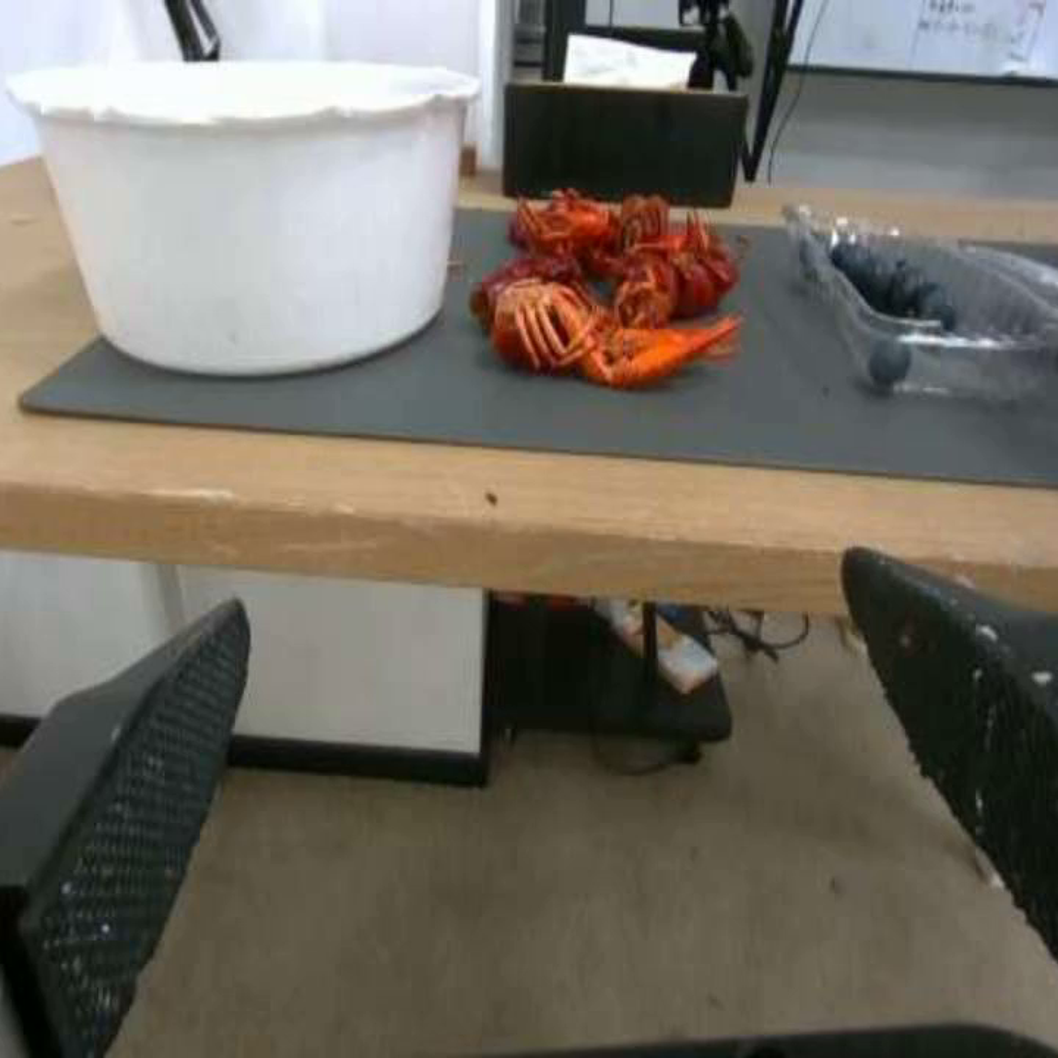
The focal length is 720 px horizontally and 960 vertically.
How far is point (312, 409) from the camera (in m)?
0.329
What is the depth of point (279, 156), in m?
0.297
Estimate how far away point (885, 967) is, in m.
1.009
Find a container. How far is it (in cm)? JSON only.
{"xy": [259, 207], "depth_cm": 30.5}
